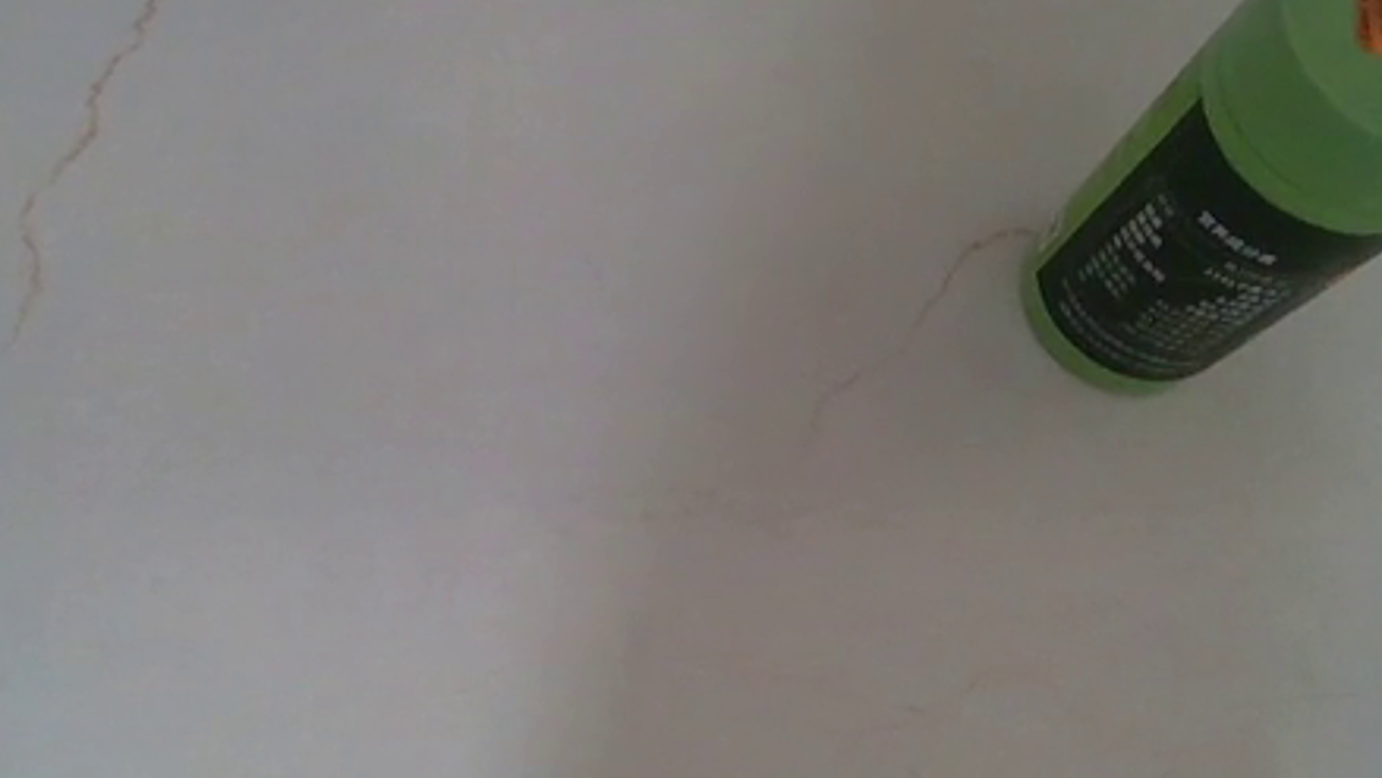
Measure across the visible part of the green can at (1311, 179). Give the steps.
Physical size ~ 4.7 cm
Endpoints: (1212, 35), (1367, 260)
Size in pixels = sqrt((1367 - 1212)**2 + (260 - 35)**2) = 273 px
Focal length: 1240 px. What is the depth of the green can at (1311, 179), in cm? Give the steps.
Depth = focal length * physical size / size in pixels = 1240 * 4.7 / 273 = 21.3 cm
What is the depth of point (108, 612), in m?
0.26
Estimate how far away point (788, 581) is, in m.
0.27
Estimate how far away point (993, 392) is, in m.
0.28
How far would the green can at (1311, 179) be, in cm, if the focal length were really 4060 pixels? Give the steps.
Depth = focal length * physical size / size in pixels = 4060 * 4.7 / 273 = 69.9 cm
